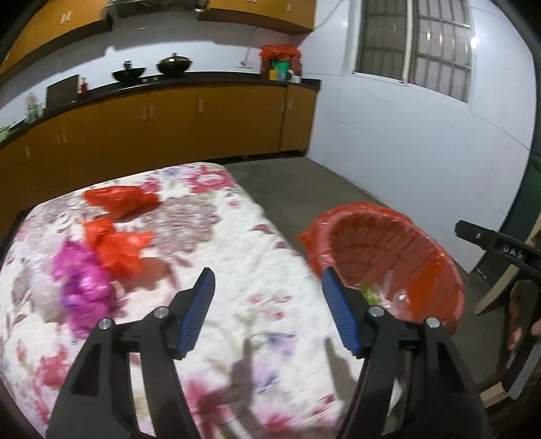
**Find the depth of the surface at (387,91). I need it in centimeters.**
Estimated at 117.2 cm.

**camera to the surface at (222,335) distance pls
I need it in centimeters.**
Maybe 16.6 cm.

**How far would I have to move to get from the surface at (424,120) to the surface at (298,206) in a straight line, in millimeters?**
I get 1114 mm.

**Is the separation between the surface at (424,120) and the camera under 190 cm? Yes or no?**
Yes

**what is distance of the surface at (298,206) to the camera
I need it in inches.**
It's about 53.1 in away.

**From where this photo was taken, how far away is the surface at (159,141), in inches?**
I'd say 53.4 in.

